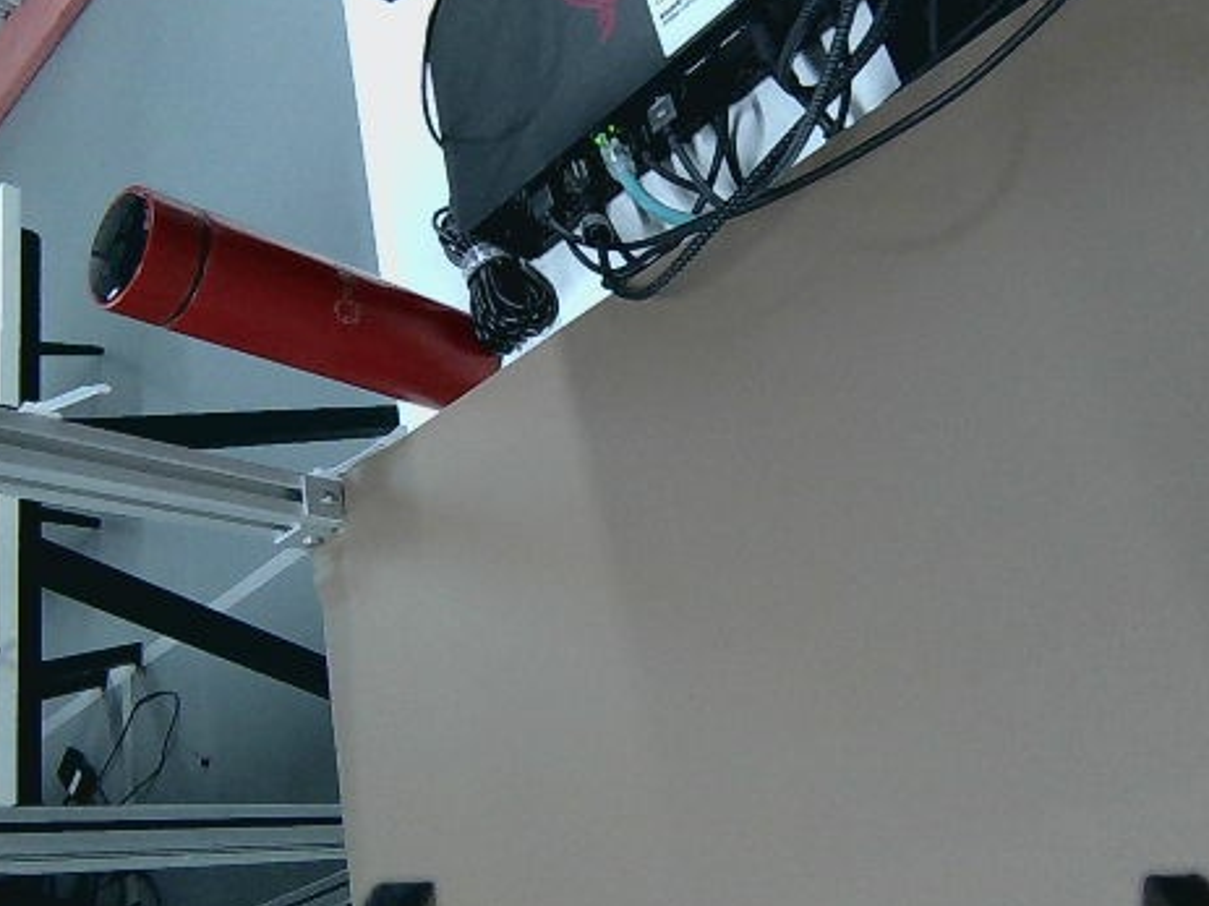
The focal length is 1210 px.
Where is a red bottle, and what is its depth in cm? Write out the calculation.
Position in the image: (285, 298)
Opposite edges: (274, 361), (314, 256)
Apparent span = sqrt((314 - 274)**2 + (361 - 256)**2) = 112 px
Real span ~ 5.8 cm
Depth = focal length * real span / apparent span = 1210 * 5.8 / 112 = 62.7 cm
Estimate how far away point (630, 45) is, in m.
0.578
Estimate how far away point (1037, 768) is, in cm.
40.8
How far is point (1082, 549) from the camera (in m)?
0.411
